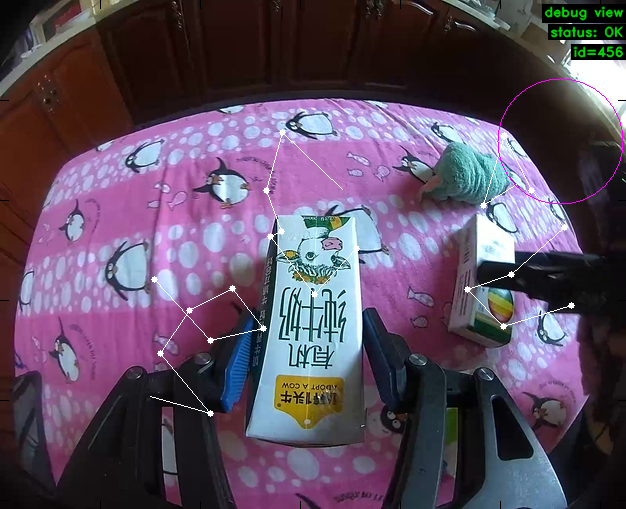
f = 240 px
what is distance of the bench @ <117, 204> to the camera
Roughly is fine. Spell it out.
seven inches

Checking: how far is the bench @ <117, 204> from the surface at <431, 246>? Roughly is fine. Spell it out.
twelve inches

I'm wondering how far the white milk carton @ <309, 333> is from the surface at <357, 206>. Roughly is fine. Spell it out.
five inches

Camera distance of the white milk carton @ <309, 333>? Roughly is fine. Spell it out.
four inches

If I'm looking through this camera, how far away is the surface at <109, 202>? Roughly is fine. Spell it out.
seven inches

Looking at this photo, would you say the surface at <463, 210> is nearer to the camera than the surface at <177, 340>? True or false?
false

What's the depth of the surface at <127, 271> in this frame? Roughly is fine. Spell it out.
six inches

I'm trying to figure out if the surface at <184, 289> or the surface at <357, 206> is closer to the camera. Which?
the surface at <184, 289>

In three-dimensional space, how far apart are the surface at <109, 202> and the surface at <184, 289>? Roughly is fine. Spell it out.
six inches

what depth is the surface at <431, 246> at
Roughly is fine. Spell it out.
seven inches

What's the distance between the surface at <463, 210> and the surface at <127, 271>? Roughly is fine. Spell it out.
thirteen inches

